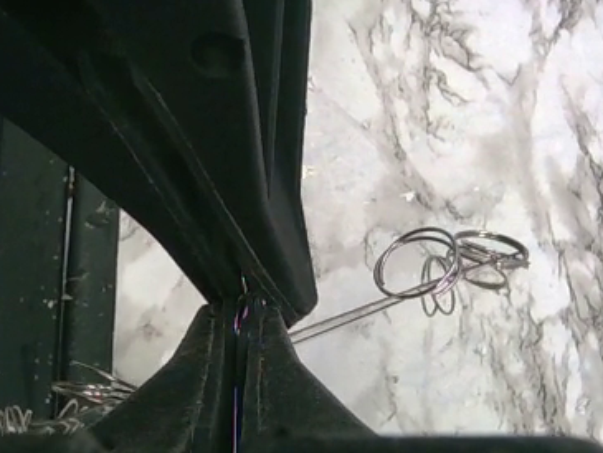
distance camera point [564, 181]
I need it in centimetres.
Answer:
42.3 centimetres
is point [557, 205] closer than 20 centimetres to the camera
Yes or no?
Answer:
No
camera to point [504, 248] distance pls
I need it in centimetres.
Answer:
40.5 centimetres
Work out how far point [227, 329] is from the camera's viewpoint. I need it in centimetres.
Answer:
12.1 centimetres
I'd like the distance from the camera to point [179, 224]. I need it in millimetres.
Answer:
128 millimetres
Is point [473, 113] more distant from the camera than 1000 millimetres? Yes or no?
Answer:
No
